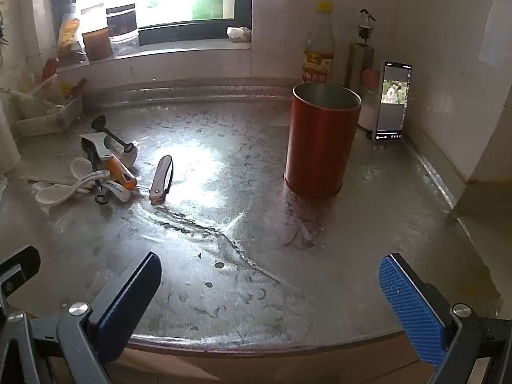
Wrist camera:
Horizontal direction for moving the orange-handled knife at pixel <120, 170> to the oil dispenser? (left/right)
A. left B. right
B
which way must the pink folding knife at pixel <161, 178> travel sideways to end up centred in the photo?
A. left B. right
B
Looking at the picture, would you say the empty red canister is left or right of the orange-handled knife at pixel <120, 170>?
A. right B. left
A
